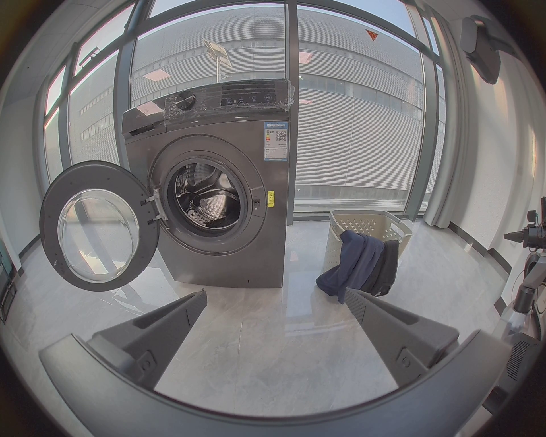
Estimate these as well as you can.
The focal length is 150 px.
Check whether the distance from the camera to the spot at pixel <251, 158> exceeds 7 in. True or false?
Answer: true
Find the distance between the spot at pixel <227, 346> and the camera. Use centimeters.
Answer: 44.3
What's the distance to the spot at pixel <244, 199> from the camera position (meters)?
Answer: 0.477
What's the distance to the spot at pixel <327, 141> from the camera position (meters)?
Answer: 1.103
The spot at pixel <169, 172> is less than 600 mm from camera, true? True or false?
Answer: true
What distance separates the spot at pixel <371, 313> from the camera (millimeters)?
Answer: 64
